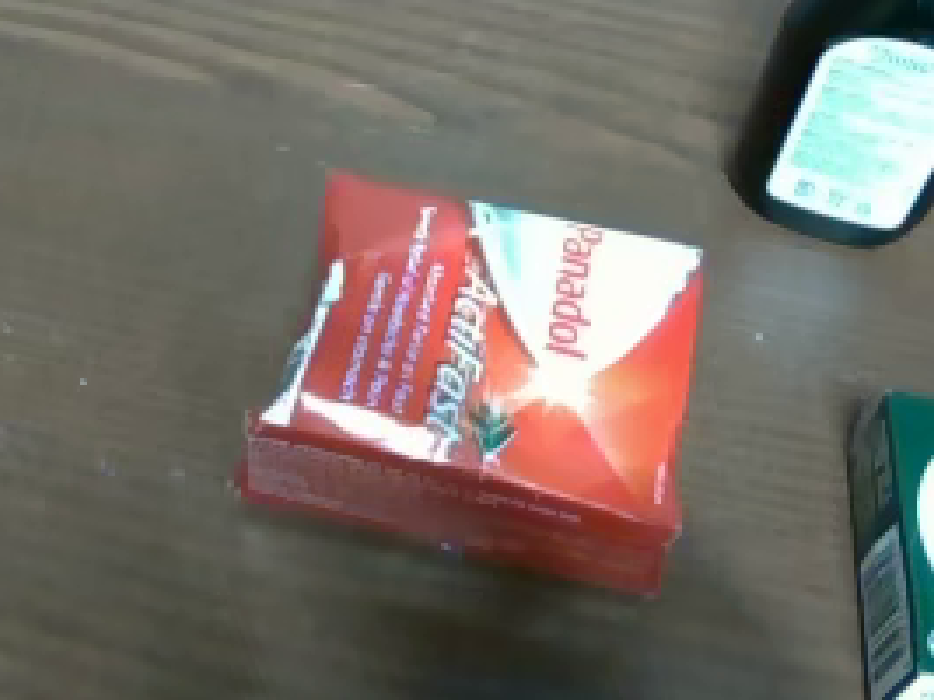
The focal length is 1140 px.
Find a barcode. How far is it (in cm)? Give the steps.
Position in the image: (883, 561)
Opposite edges: (878, 538), (891, 692)
Size in pixels = √((891 − 878)² + (692 − 538)²) = 155 px
Physical size ≈ 2.9 cm
Depth = focal length × physical size / size in pixels = 1140 × 2.9 / 155 = 21.3 cm
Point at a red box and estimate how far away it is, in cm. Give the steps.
Position in the image: (473, 421)
Opposite edges: (304, 339), (679, 423)
Size in pixels = √((679 − 304)² + (423 − 339)²) = 384 px
Physical size ≈ 7.5 cm
Depth = focal length × physical size / size in pixels = 1140 × 7.5 / 384 = 22.3 cm
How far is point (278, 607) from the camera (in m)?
0.222
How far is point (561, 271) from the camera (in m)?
0.240
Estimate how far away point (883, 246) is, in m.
0.300
